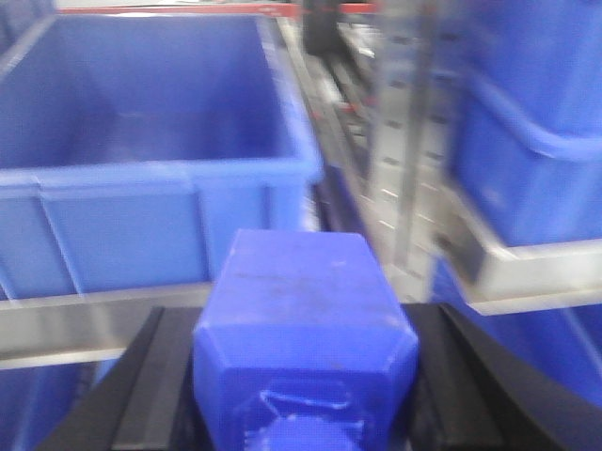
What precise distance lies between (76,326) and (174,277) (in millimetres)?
132

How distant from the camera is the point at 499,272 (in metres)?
0.554

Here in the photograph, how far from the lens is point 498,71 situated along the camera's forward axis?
1.780 ft

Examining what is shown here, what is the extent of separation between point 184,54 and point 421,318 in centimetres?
80.9

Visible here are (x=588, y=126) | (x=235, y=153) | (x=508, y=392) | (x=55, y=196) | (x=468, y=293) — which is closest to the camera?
(x=508, y=392)

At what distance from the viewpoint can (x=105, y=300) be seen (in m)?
0.506

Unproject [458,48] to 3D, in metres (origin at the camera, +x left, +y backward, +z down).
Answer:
(-0.177, -0.527, -0.181)

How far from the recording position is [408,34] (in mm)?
514

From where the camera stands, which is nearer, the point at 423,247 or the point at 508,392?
the point at 508,392

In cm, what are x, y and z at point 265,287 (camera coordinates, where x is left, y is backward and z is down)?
(0.7, -9.4, 1.6)

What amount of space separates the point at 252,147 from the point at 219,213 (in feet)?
1.100

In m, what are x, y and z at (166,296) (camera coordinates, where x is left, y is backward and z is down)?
(0.145, -0.505, 0.094)

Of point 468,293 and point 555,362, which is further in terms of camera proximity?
point 555,362

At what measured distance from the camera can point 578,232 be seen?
0.546 metres

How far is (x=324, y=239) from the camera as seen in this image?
4.62 inches

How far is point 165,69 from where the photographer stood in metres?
0.835

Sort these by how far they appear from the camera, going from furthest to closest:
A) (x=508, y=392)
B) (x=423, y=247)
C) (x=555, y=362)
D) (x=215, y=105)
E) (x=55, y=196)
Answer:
(x=555, y=362), (x=215, y=105), (x=423, y=247), (x=55, y=196), (x=508, y=392)

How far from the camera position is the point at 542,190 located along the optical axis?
496 mm

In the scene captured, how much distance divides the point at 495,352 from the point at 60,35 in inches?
33.69

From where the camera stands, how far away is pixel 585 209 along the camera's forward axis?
52.6 centimetres

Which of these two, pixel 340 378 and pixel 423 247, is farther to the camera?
pixel 423 247

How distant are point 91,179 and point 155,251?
9.3cm

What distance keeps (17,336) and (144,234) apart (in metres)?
0.215
